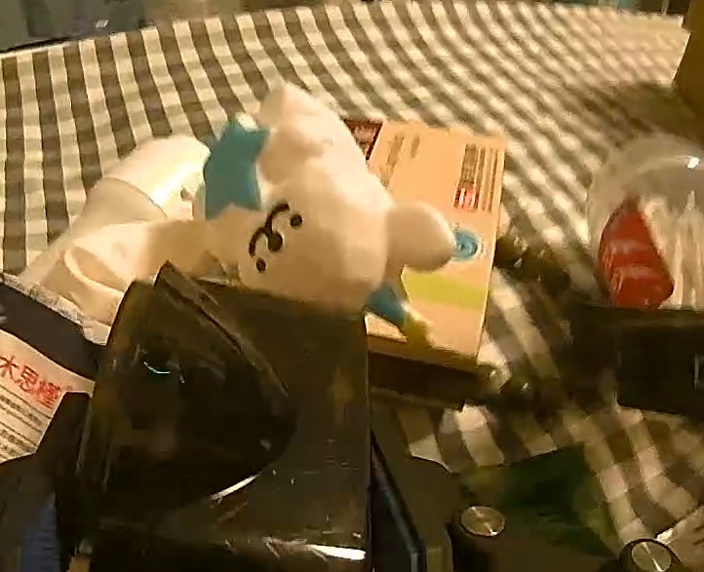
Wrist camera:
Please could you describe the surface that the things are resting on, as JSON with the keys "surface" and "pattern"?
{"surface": "cloth", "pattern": "checked"}
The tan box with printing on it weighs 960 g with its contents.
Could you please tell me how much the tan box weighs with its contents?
It weighs 960 g.
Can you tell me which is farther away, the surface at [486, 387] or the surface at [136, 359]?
The surface at [486, 387].
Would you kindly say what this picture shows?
A white plush toy with a simple stitched face sits in front of a tan box on a checked cloth, with a clear round container to the right and a glossy dark object in the foreground.
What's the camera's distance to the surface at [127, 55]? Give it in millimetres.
303 mm.
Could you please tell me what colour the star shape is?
The star shape is teal blue.
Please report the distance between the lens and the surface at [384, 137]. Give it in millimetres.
219 mm.
